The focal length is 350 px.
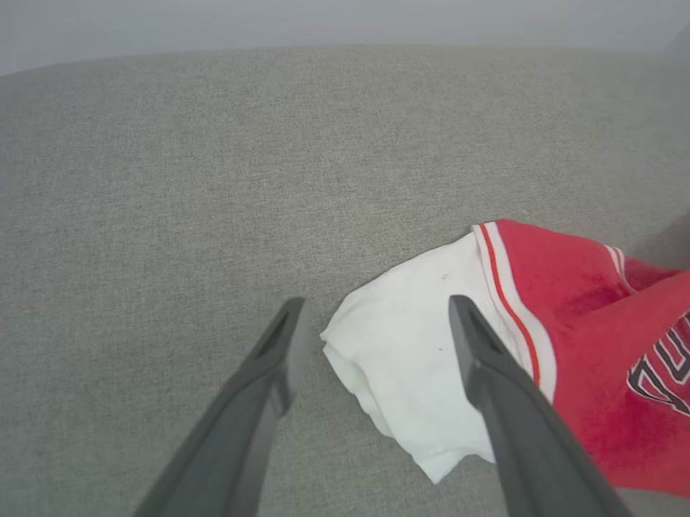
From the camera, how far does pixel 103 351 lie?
0.205 m

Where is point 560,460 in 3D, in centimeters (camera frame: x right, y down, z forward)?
(3.5, 3.3, 5.3)

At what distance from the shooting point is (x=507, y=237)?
221 mm

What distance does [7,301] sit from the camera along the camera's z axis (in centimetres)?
21.8

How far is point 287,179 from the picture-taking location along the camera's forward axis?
0.246m

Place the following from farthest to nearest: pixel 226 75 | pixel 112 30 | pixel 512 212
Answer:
1. pixel 112 30
2. pixel 226 75
3. pixel 512 212

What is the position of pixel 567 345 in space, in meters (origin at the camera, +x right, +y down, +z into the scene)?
(0.127, 0.050, 0.190)

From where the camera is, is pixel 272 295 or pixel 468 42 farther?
pixel 468 42

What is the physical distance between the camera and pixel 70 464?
18.8cm

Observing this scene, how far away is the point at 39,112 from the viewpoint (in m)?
0.278

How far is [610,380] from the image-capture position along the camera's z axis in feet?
0.606

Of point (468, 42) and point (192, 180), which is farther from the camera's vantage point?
point (468, 42)

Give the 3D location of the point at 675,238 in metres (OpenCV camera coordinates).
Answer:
(0.250, -0.015, 0.235)

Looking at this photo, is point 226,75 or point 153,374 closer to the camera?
point 153,374

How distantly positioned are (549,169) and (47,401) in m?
0.350

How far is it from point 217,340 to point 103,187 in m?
0.135

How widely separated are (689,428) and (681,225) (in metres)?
0.154

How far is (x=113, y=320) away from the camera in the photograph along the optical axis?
21.1cm

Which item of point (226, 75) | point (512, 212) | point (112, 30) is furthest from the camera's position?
point (112, 30)

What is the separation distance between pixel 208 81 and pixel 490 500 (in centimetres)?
34.7

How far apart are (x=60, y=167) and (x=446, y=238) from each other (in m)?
0.268

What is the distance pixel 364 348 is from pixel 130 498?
0.136 m

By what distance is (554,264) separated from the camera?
215mm
